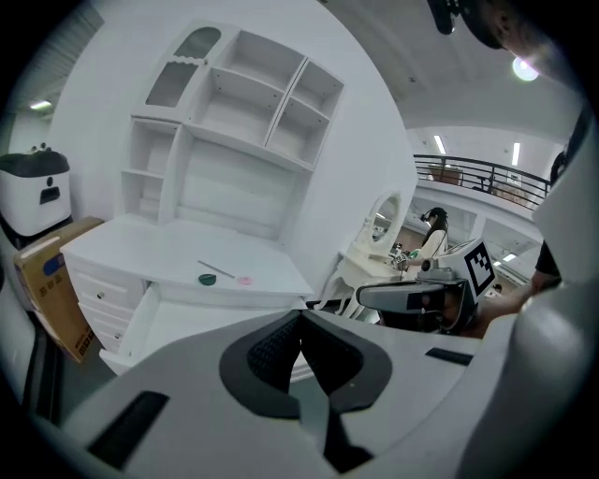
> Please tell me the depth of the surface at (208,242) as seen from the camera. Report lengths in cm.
Around 61.2 cm
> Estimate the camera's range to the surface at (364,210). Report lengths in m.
Around 1.346 m
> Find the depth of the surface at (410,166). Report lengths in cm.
Around 141.6 cm
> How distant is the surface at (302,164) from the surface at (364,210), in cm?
Around 92.5 cm
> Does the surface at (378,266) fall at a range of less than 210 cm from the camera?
Yes
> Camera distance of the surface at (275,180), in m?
Around 0.899 m
